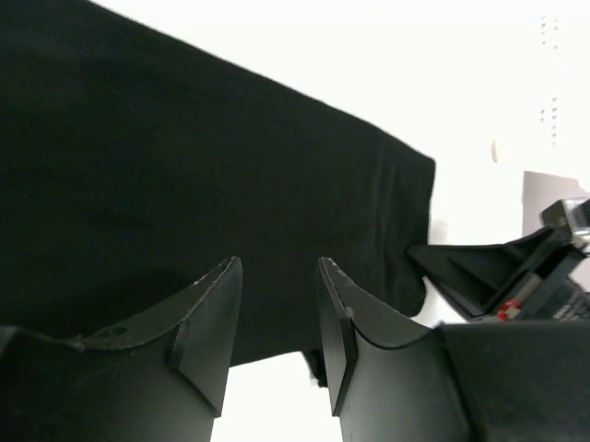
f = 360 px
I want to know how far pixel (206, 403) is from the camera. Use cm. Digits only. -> 9.6
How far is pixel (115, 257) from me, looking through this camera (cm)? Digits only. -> 15.5
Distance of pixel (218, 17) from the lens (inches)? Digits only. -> 7.6
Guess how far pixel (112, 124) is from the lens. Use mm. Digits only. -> 155
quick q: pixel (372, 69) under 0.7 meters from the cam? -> Yes
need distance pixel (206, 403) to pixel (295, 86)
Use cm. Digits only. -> 19.9
